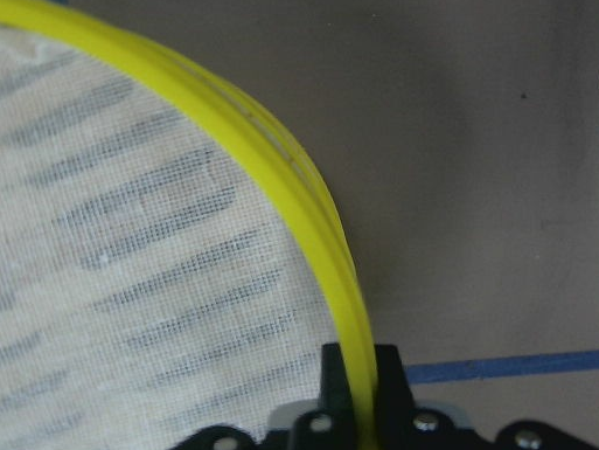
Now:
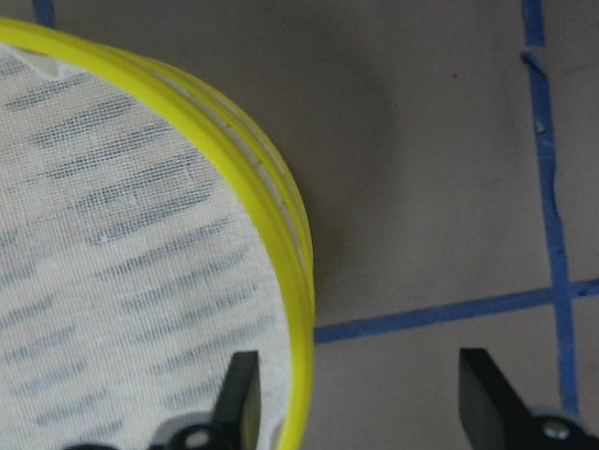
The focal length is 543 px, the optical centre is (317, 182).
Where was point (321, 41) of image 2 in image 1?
[372, 44]
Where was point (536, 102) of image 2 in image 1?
out of view
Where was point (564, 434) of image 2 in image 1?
on the gripper
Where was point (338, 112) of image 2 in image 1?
[383, 128]
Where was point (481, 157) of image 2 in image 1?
[547, 193]
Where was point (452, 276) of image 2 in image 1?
[499, 327]
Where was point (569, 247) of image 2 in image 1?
out of view
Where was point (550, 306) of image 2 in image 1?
out of view
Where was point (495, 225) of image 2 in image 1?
[555, 272]
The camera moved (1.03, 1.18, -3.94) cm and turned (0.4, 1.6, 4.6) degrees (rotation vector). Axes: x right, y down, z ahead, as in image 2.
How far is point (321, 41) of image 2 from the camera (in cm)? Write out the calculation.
Same point in image 1: (372, 44)
Lens distortion: small
Corrected for the turn = (372, 44) rotated by (-0.4, -1.6, -4.6) degrees = (346, 45)
Shift in x = 346 − 321 = 25 px
Pixels from centre = 346 − 317 = 29 px
Depth = (focal length × move right − pixels from centre × move ahead) ÷ shift = (543 × 1.03 − 29 × (-3.94)) ÷ 25 = (559.29 − (-114.26)) ÷ 25 = 673.55 ÷ 25 = 26.9 cm
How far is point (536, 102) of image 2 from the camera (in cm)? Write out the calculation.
Same point in image 1: out of view, so can't triangulate
Depth by eye ≈ 28.4 cm
